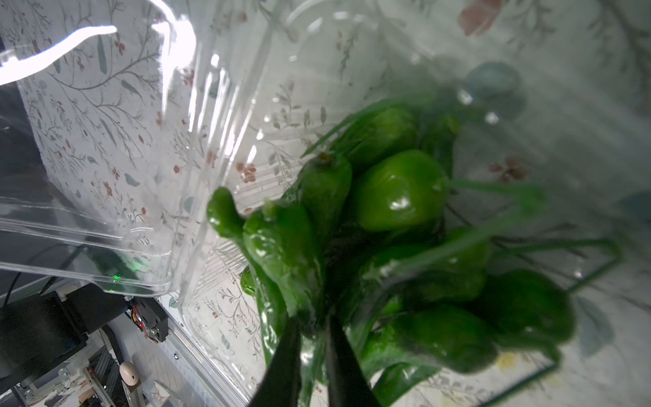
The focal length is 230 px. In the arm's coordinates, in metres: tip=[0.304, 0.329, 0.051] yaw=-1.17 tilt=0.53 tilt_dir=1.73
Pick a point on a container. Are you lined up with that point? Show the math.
Container: at (561, 129)
Spot straight below the gripper: (354, 271)
Error right in the picture ≈ 0.065 m
Error up in the picture ≈ 0.074 m
Picture right, in the arm's axes = (cos(yaw), sin(yaw)) = (cos(-1.17), sin(-1.17)) = (0.390, -0.921)
Picture up, in the arm's axes = (-sin(yaw), cos(yaw)) = (0.921, 0.390)
Move = error right · picture right + error up · picture up = 0.065 · (0.390, -0.921) + 0.074 · (0.921, 0.390) = (0.094, -0.031) m
Target = tip + move = (0.304, 0.329) + (0.094, -0.031) = (0.398, 0.298) m
Length of the move = √(0.094² + (-0.031)²) = 0.099 m
Lined up (within 0.02 m)? 0.099 ≥ 0.02, so no
